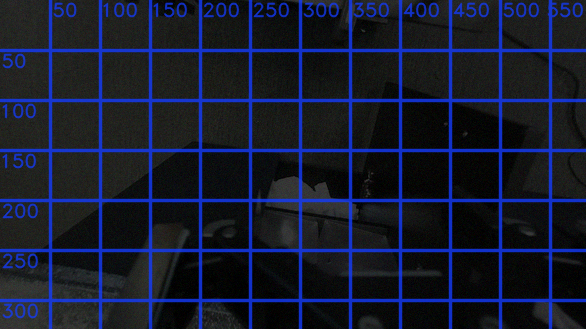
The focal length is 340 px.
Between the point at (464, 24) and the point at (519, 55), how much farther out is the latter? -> About 70.2 cm
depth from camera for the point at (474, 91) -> About 114.4 cm
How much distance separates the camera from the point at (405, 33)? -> About 109.4 cm
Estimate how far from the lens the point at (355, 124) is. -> About 119.4 cm
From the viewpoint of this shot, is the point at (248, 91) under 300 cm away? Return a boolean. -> True
